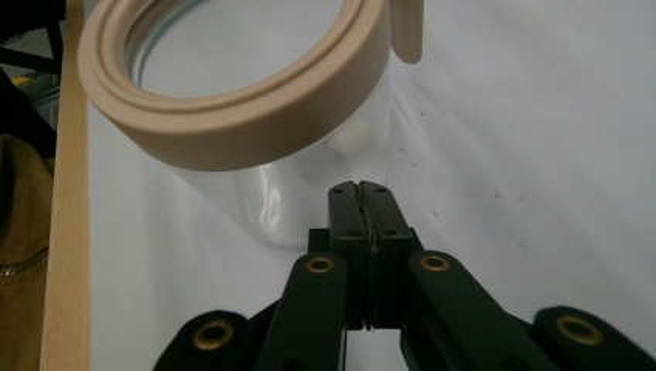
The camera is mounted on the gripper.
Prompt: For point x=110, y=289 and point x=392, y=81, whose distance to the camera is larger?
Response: My answer is point x=392, y=81.

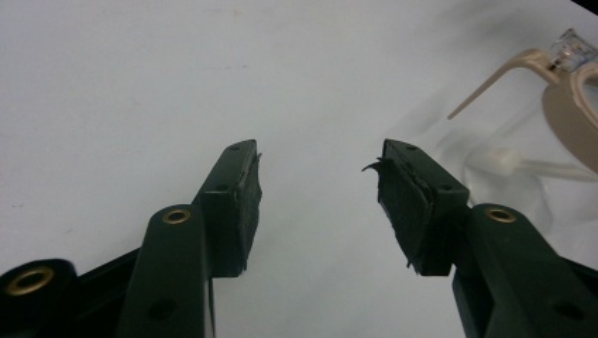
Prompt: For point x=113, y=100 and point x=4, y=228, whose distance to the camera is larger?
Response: My answer is point x=113, y=100.

